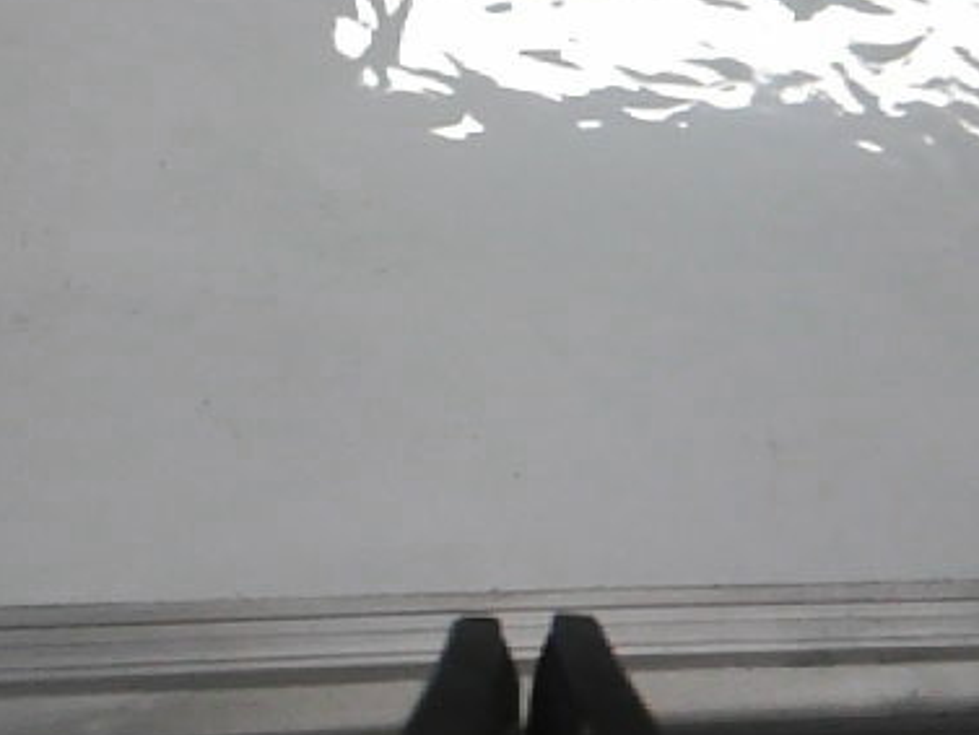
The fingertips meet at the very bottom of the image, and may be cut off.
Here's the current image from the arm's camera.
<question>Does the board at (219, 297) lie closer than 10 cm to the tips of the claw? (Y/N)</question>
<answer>Y</answer>
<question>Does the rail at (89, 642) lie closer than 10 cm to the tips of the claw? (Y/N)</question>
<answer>Y</answer>
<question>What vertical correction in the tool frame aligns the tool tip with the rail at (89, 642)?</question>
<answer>down: 2.1 cm</answer>
